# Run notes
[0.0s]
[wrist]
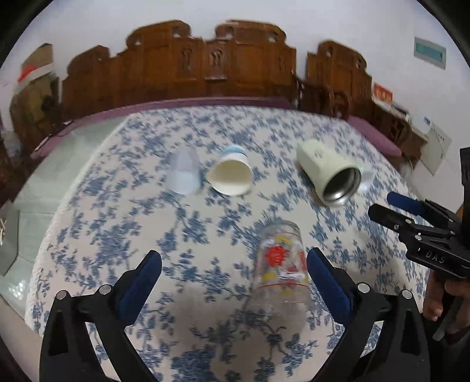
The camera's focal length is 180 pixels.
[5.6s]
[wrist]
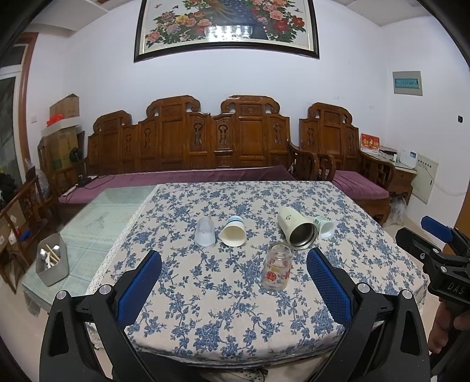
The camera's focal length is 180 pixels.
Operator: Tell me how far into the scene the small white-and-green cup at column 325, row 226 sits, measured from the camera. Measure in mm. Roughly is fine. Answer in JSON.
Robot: {"value_mm": 517}
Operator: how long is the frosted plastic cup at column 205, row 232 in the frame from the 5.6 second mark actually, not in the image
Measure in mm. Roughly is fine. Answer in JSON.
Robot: {"value_mm": 89}
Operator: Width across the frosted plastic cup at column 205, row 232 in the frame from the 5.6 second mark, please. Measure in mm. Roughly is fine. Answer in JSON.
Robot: {"value_mm": 56}
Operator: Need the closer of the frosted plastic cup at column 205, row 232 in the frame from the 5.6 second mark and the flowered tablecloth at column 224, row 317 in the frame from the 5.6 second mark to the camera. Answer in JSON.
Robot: {"value": "flowered tablecloth"}
